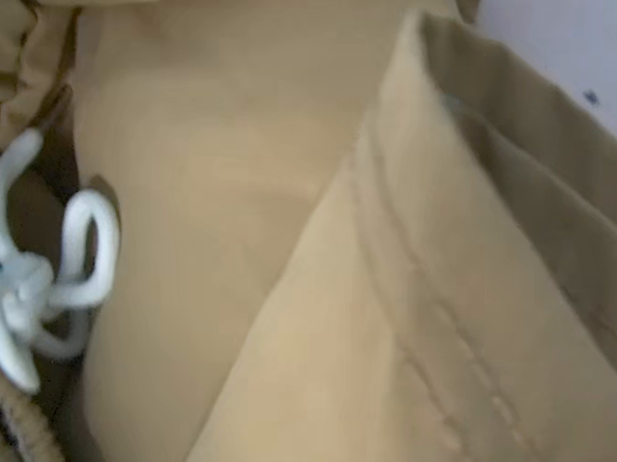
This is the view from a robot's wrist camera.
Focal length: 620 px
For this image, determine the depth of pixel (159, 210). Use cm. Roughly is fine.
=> ~18cm
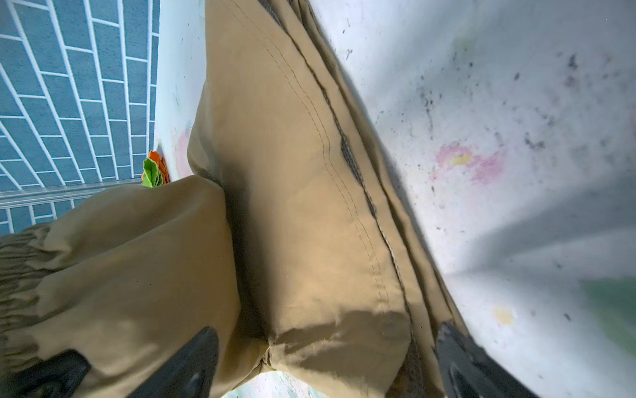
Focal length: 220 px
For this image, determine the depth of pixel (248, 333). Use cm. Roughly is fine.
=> ~23cm
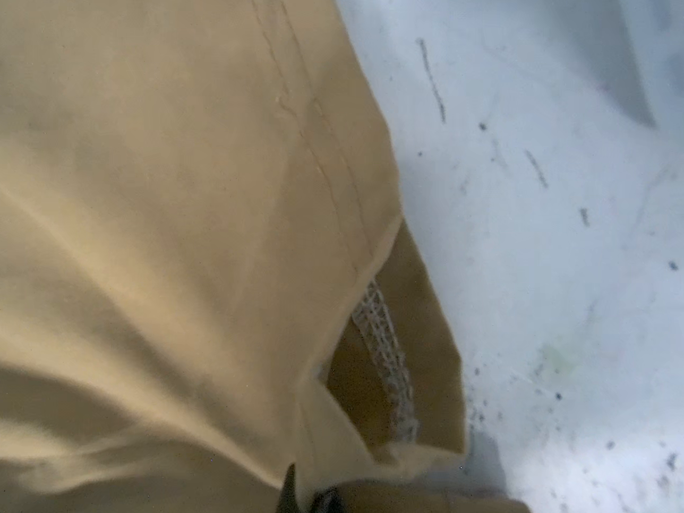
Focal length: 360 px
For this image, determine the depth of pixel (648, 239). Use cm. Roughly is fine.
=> ~9cm
